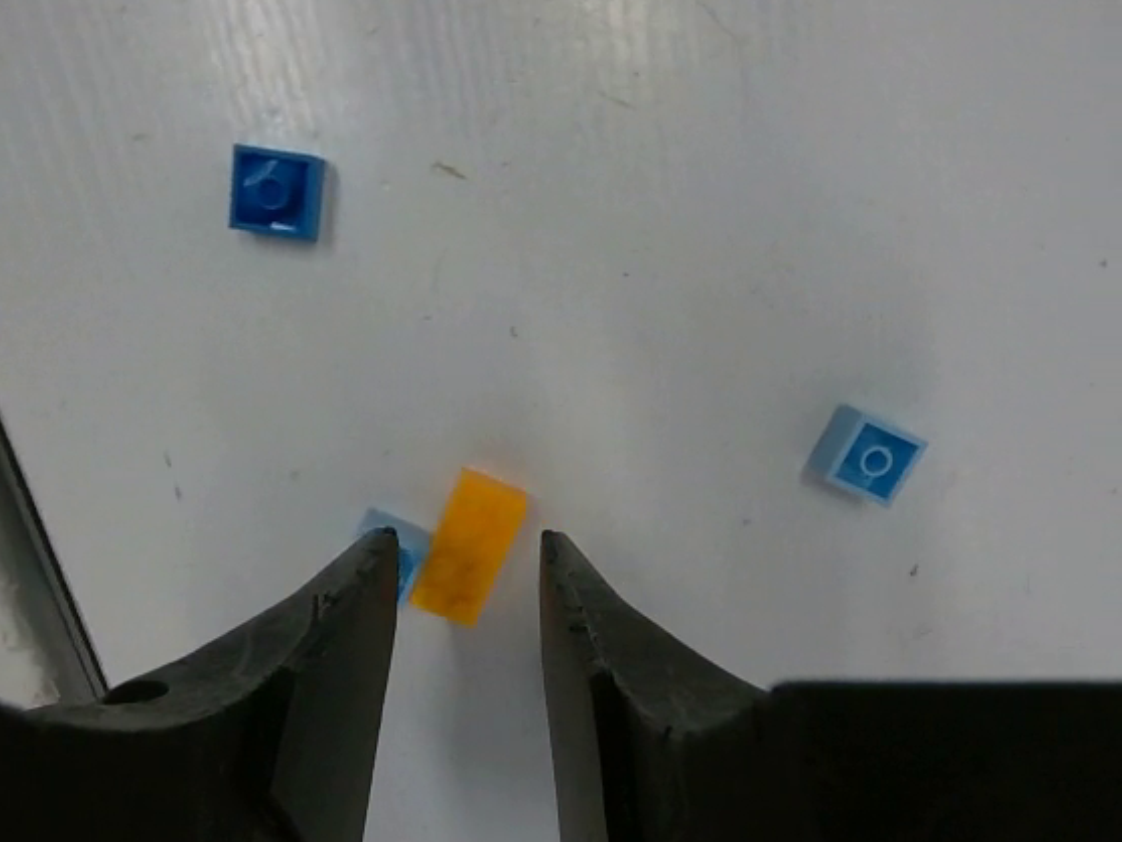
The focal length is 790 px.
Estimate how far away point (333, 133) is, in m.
0.157
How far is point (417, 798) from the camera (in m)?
0.202
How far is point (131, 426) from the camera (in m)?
0.175
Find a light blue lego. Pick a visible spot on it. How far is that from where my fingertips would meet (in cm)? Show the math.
Where the fingertips would meet: at (465, 550), depth ≈ 14.9 cm
Light blue lego: at (865, 456), depth ≈ 16.3 cm
Ahead = object depth − fingertip depth = 16.3 − 14.9 = 1.4 cm
Right of the fingertips ≈ 8.2 cm
Down from the fingertips ≈ -1.8 cm
Distance = √(ahead² + right² + down²) = √(1.4² + 8.2² + (-1.8)²) = 8.5 cm
